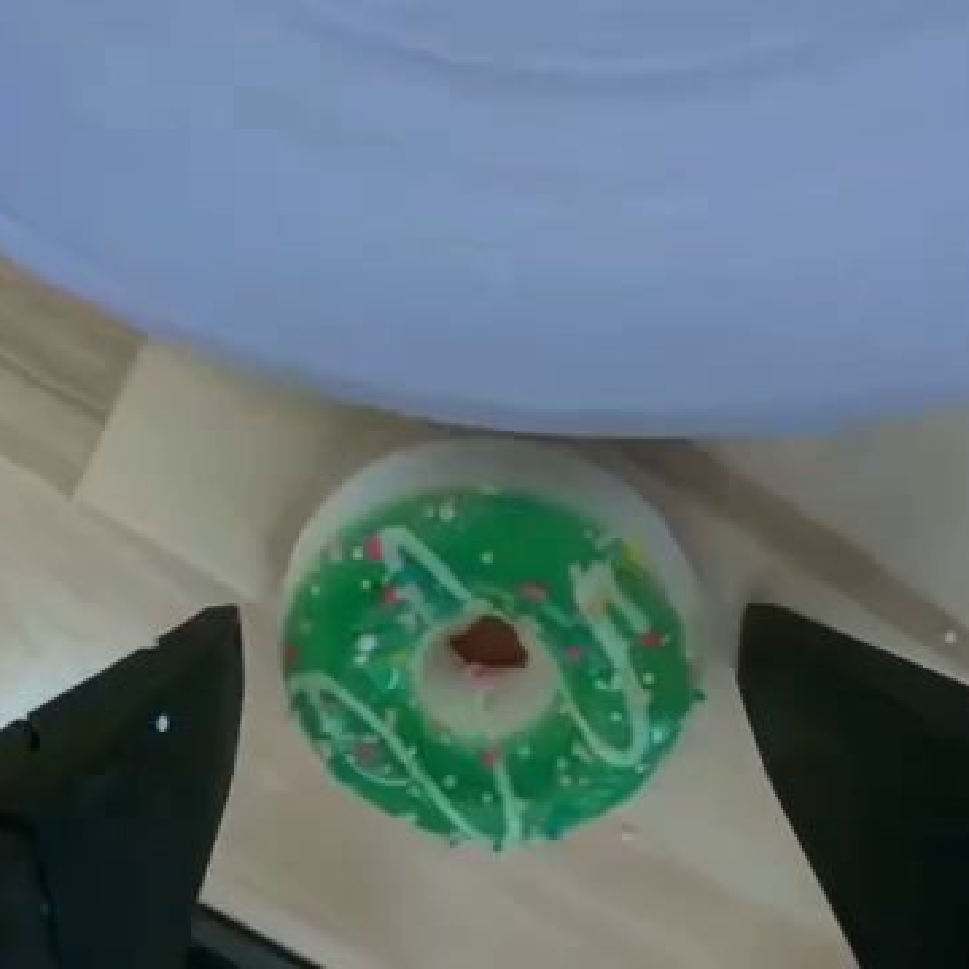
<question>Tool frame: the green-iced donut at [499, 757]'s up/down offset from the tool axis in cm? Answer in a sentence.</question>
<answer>In the end effector's frame, the green-iced donut's up/down displacement from the approach line is 0.7 cm down.</answer>
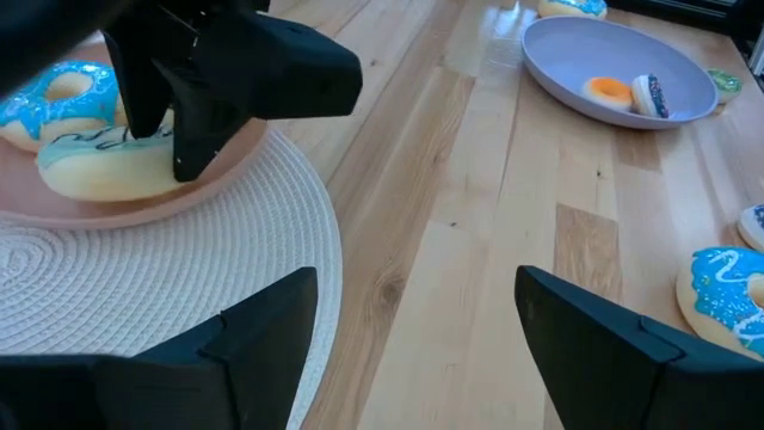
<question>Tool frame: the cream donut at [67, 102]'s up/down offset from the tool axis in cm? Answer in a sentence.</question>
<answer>In the end effector's frame, the cream donut at [67, 102]'s up/down displacement from the approach line is 4.4 cm up.</answer>
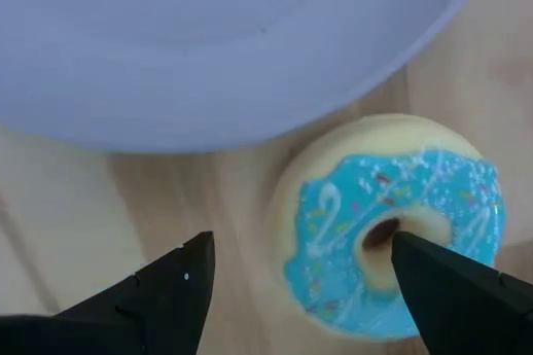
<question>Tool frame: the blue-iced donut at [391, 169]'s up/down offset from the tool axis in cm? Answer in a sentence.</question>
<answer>In the end effector's frame, the blue-iced donut's up/down displacement from the approach line is 2.7 cm up.</answer>
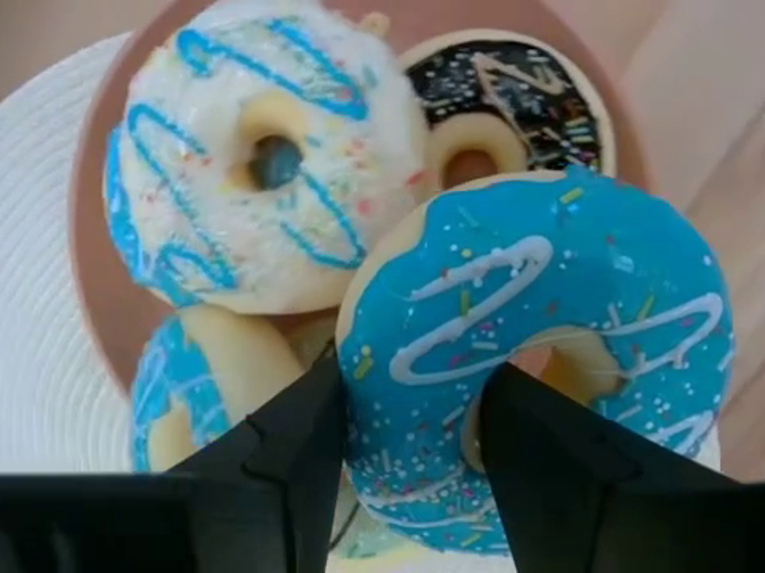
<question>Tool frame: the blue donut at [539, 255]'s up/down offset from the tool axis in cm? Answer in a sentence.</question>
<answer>In the end effector's frame, the blue donut at [539, 255]'s up/down displacement from the approach line is 3.4 cm up.</answer>
